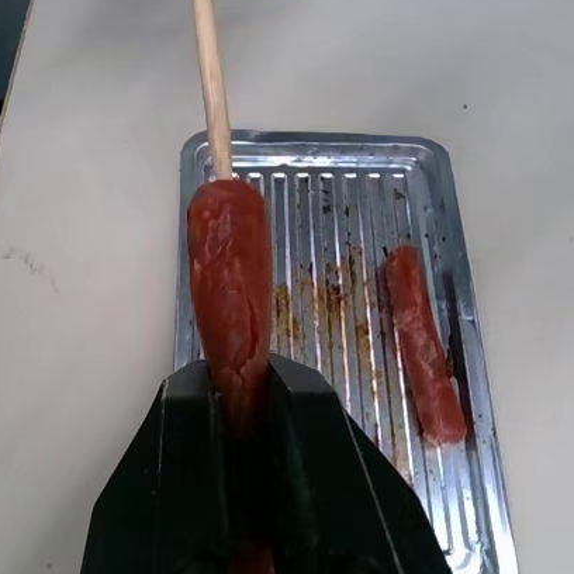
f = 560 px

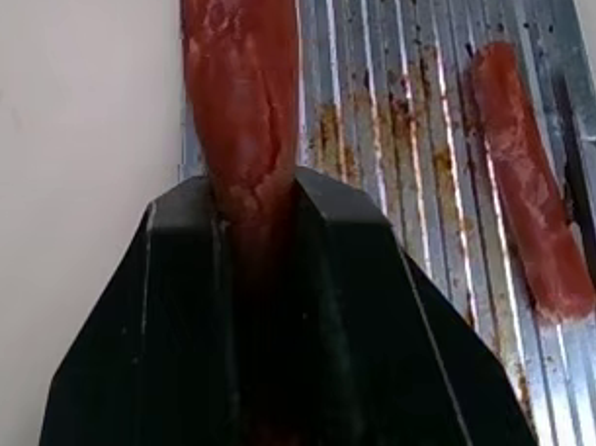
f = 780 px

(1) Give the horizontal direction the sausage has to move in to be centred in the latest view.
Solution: left
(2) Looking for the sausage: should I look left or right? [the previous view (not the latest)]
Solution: right
